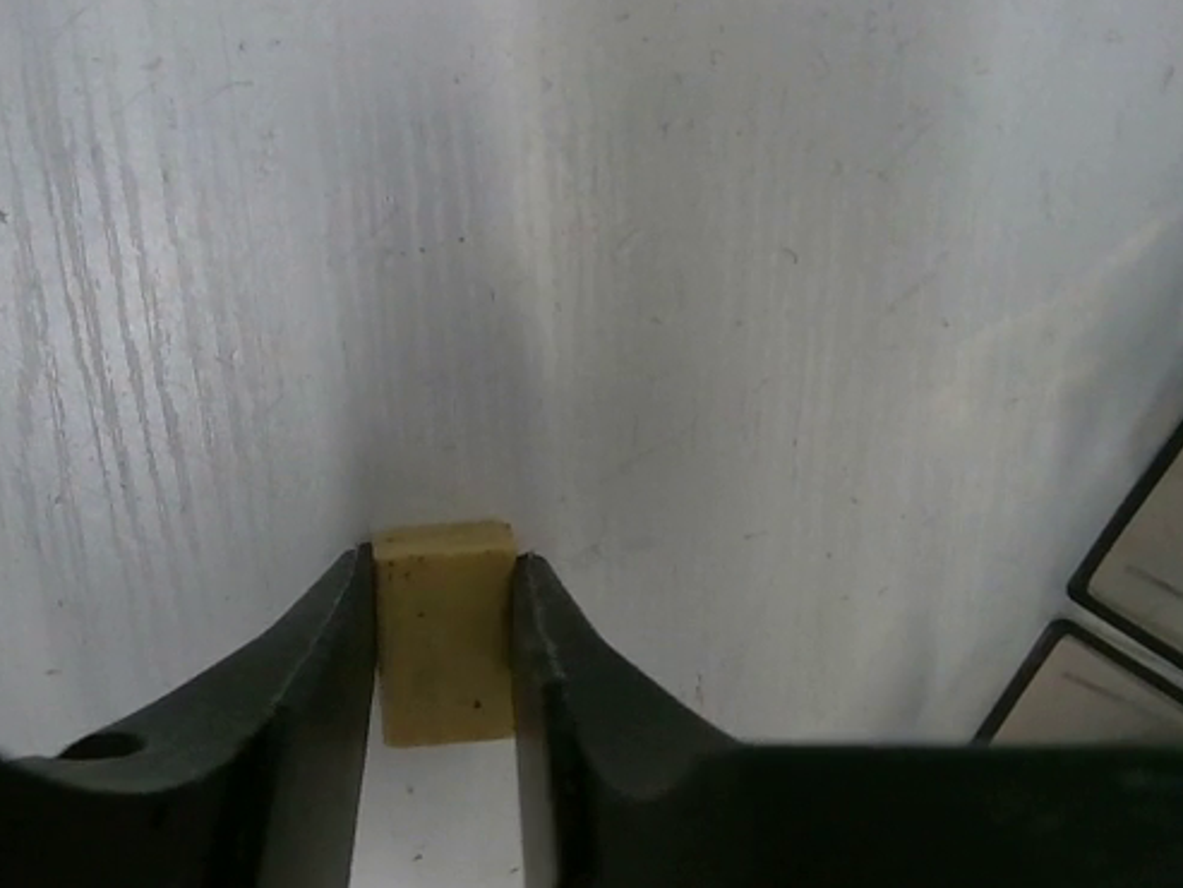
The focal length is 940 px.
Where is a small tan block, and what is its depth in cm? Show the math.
Pixel: (447, 632)
Edge pixels: (443, 526), (453, 741)
Apparent span = √((453 - 443)² + (741 - 526)²) = 215 px
Physical span ≈ 3.4 cm
Depth = focal length × physical span / apparent span = 940 × 3.4 / 215 = 14.9 cm
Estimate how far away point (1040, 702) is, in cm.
16.0
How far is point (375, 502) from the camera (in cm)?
14.7
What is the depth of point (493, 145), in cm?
13.4
